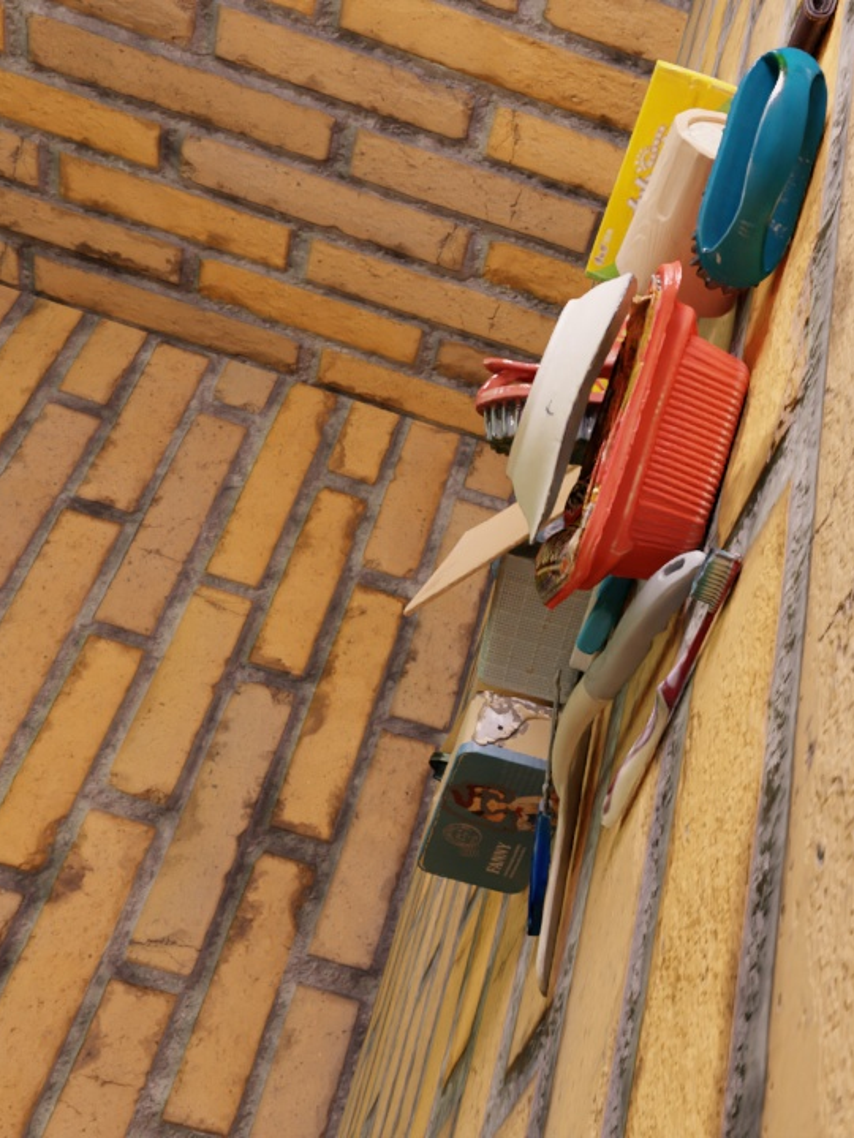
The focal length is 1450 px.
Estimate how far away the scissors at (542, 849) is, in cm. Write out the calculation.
Opposite edges: (548, 781), (533, 936)
Actual size across the view: about 10.0 cm
Apparent size = sqrt((548 - 533)^2 + (936 - 781)^2) = 156 px
Depth = focal length * actual size / apparent size = 1450 * 10.0 / 156 = 92.9 cm
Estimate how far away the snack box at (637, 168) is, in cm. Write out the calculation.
Opposite edges: (677, 64), (601, 280)
Actual size across the view: about 17.3 cm
Apparent size = sqrt((677 - 601)^2 + (280 - 64)^2) = 229 px
Depth = focal length * actual size / apparent size = 1450 * 17.3 / 229 = 109.5 cm
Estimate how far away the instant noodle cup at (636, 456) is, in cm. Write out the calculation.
Opposite edges: (680, 267), (548, 605)
Actual size across the view: about 21.1 cm
Apparent size = sqrt((680 - 548)^2 + (605 - 267)^2) = 363 px
Depth = focal length * actual size / apparent size = 1450 * 21.1 / 363 = 84.3 cm
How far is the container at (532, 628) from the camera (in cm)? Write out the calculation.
Opposite edges: (530, 557), (498, 691)
Actual size across the view: about 11.2 cm
Apparent size = sqrt((530 - 498)^2 + (691 - 557)^2) = 138 px
Depth = focal length * actual size / apparent size = 1450 * 11.2 / 138 = 117.7 cm
